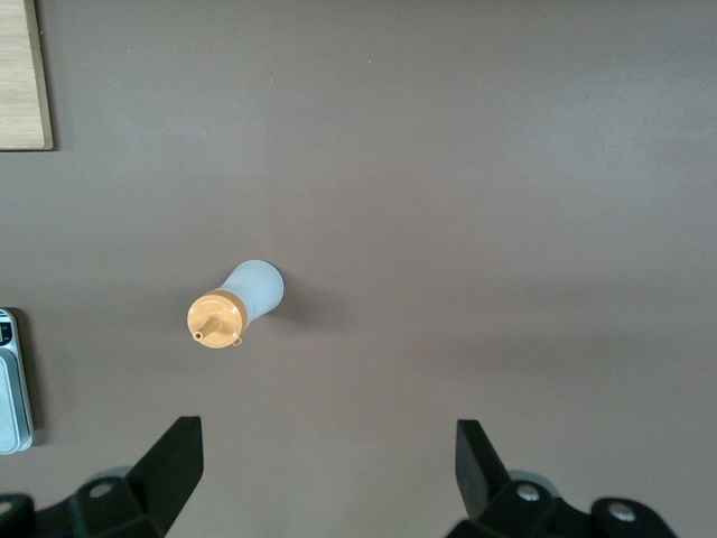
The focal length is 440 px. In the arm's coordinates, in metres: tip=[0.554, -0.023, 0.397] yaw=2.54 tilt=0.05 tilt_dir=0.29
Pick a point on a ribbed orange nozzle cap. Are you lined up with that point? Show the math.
Ribbed orange nozzle cap: pixel (217, 318)
Where the gripper would land: (359, 268)
Offset right in the image ≈ -0.129 m
Offset up in the image ≈ -0.022 m
Image right, in the arm's axes = (cos(yaw), sin(yaw)) = (cos(2.54), sin(2.54)) = (-0.824, 0.566)
Image up, in the arm's axes = (-sin(yaw), cos(yaw)) = (-0.566, -0.824)
Move = offset right × image right + offset up × image up = -0.129 × (-0.824, 0.566) + (-0.022) × (-0.566, -0.824) = (0.119, -0.055) m
Target = tip + move = (0.554, -0.023) + (0.119, -0.055) = (0.673, -0.078) m
Length of the move = √(0.119² + (-0.055)²) = 0.131 m
Lined up (within 0.02 m)? 0.131 ≥ 0.02, so no
